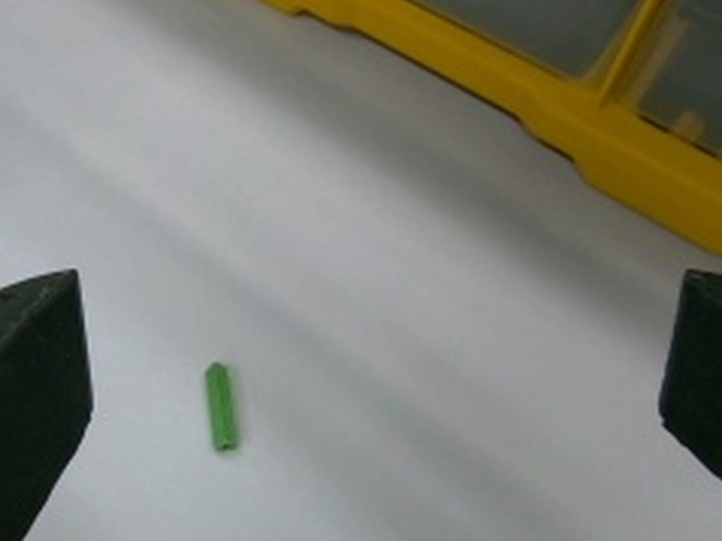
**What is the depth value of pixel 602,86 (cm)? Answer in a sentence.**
From the viewpoint of this photo, pixel 602,86 is 22.0 centimetres away.

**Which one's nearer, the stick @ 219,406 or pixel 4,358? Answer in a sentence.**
When the stick @ 219,406 and pixel 4,358 are compared by distance to the camera, the closer is pixel 4,358.

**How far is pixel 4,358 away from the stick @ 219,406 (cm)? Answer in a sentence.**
Measured point to point, pixel 4,358 and the stick @ 219,406 are 11.7 centimetres apart.

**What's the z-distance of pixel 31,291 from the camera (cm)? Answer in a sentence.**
The z-distance from the camera to pixel 31,291 is 8.2 centimetres.

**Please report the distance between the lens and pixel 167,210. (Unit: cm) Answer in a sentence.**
Pixel 167,210 lies at roughly 22.1 centimetres from the camera.

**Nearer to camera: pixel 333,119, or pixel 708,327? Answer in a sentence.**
Depth-wise, of pixel 333,119 and pixel 708,327, the nearer is pixel 708,327.

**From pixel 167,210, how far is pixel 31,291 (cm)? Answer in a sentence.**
The direct distance between pixel 167,210 and pixel 31,291 works out to 14.3 centimetres.

